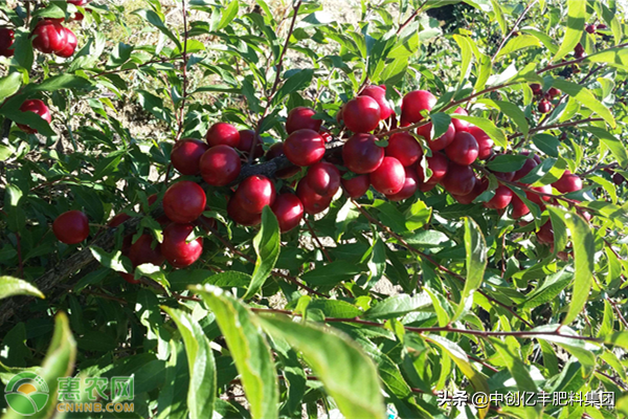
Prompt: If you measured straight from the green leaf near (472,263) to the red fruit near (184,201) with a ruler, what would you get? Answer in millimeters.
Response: My estimate is 141mm.

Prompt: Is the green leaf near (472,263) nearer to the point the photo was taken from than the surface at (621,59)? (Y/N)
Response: Y

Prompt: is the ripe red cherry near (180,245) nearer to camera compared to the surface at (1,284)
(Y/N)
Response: N

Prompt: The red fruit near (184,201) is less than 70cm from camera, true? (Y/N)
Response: Y

